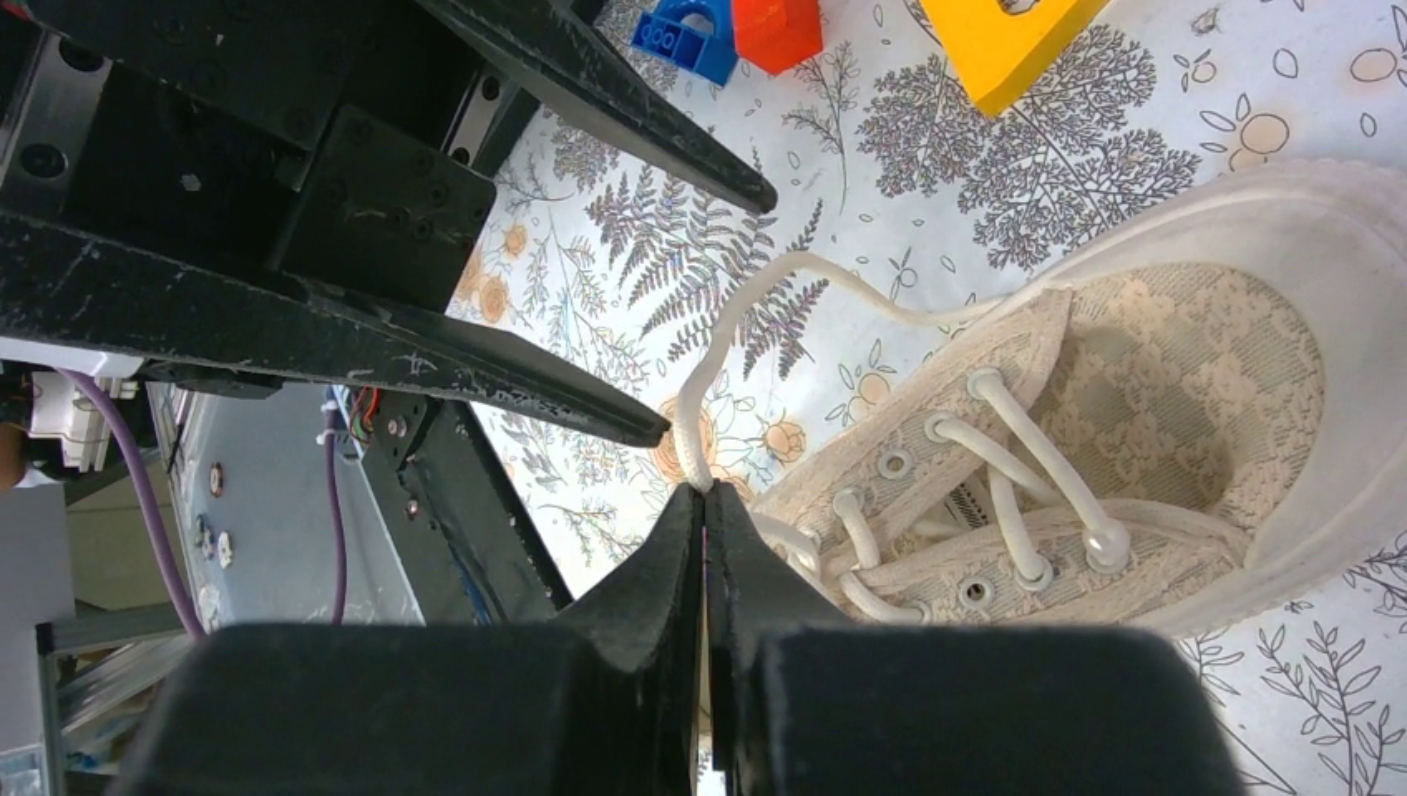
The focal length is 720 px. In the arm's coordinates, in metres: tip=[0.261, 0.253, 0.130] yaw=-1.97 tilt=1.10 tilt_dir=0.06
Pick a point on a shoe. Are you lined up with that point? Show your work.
Shoe: pixel (1130, 460)
Where the gripper would land if lowered vertically: (846, 482)
Gap right in the picture ~ 0.060 m
Gap up in the picture ~ 0.006 m
Picture right, in the arm's axes = (cos(yaw), sin(yaw)) = (cos(-1.97), sin(-1.97)) = (-0.389, -0.921)
Picture up, in the arm's axes = (-sin(yaw), cos(yaw)) = (0.921, -0.389)
Move = gap right * picture right + gap up * picture up = 0.060 * (-0.389, -0.921) + 0.006 * (0.921, -0.389) = (-0.018, -0.058) m
New position = tip + move = (0.261, 0.253) + (-0.018, -0.058) = (0.243, 0.195) m
Distance to move = sqrt((-0.018)**2 + (-0.058)**2) = 0.061 m
Lined up (within 0.02 m)? 0.061 >= 0.02, so no
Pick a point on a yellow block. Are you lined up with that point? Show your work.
Yellow block: pixel (1004, 45)
Where the gripper would land if lowered vertically: (846, 482)
Gap right in the picture ~ 0.027 m
Gap up in the picture ~ 0.133 m
Picture right, in the arm's axes = (cos(yaw), sin(yaw)) = (cos(-1.97), sin(-1.97)) = (-0.389, -0.921)
Picture up, in the arm's axes = (-sin(yaw), cos(yaw)) = (0.921, -0.389)
Move = gap right * picture right + gap up * picture up = 0.027 * (-0.389, -0.921) + 0.133 * (0.921, -0.389) = (0.112, -0.077) m
New position = tip + move = (0.261, 0.253) + (0.112, -0.077) = (0.373, 0.176) m
Distance to move = sqrt(0.112**2 + (-0.077)**2) = 0.136 m
Lined up (within 0.02 m)? 0.136 >= 0.02, so no
